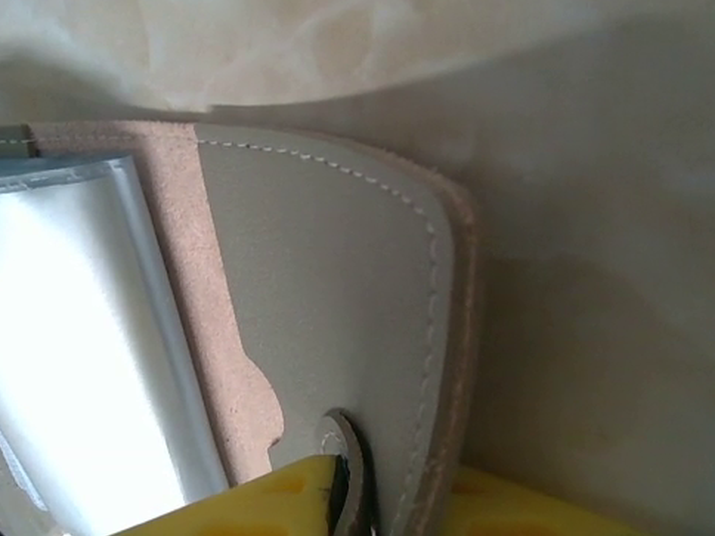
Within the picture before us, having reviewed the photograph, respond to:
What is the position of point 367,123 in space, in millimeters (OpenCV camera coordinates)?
(1, -18, 71)

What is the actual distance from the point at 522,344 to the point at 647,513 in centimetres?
2.6

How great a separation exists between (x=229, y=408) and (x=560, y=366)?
72 millimetres

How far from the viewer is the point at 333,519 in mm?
74

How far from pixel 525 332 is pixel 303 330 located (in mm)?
35

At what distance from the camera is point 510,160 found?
6.2cm

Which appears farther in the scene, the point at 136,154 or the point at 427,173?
the point at 136,154

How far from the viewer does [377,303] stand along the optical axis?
77 mm

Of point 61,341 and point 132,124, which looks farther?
point 61,341

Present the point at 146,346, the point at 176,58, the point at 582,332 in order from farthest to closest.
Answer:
the point at 146,346 > the point at 176,58 > the point at 582,332

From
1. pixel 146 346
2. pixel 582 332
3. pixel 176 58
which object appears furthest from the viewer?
pixel 146 346

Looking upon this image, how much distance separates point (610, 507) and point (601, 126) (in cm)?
4.8

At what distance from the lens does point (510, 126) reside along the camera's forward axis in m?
0.060

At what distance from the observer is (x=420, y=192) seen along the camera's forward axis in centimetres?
6.6

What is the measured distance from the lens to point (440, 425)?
70mm

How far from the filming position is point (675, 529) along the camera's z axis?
68 millimetres

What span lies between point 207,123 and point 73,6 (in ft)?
0.115

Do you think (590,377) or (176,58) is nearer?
(590,377)

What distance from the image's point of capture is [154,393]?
0.394 ft

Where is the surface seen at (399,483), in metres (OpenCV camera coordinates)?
(0.005, 0.027, 0.074)

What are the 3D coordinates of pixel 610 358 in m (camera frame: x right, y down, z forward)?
(0.028, 0.010, 0.064)

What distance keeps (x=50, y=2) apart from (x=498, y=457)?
106 mm

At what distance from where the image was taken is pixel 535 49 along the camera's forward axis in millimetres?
56
